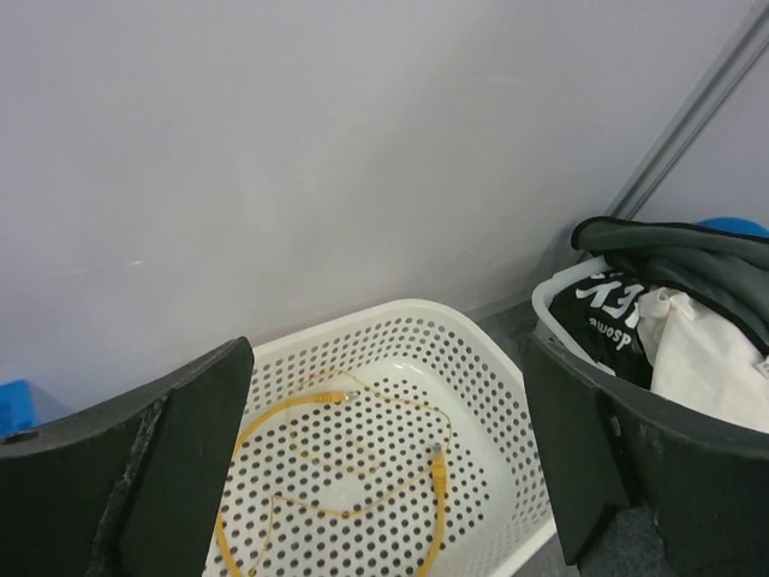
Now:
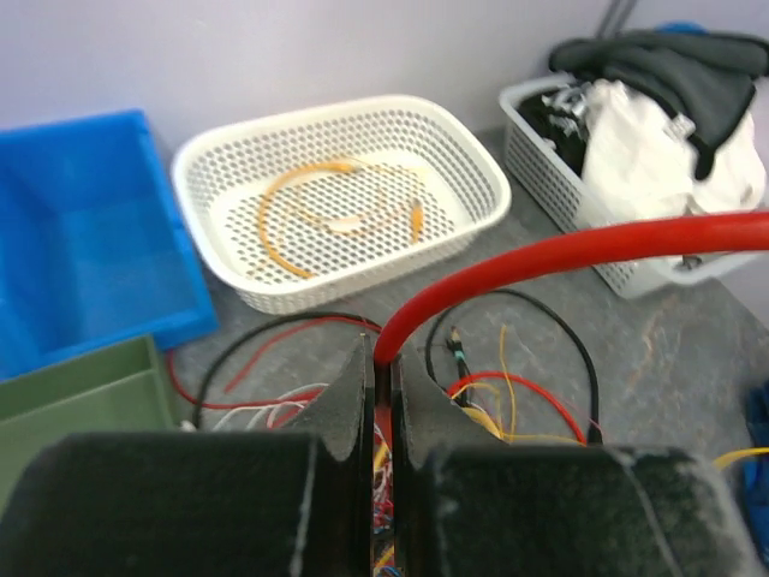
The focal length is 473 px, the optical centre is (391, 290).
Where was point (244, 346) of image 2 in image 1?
out of view
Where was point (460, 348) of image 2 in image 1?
out of view
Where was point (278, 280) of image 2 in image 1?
out of view
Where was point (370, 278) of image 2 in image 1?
out of view
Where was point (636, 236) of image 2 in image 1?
moved
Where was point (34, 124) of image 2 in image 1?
out of view
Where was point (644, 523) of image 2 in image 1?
on the gripper
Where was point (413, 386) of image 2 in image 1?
on the gripper
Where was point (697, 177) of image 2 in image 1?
out of view
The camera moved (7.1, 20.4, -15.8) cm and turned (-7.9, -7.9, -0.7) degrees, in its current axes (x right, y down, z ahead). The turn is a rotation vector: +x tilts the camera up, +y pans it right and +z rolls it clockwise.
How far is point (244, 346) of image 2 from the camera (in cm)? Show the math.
In image 1: out of view, so can't triangulate
Depth ≈ 48.5 cm
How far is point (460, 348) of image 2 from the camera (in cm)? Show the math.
In image 1: out of view, so can't triangulate
Depth ≈ 50.7 cm
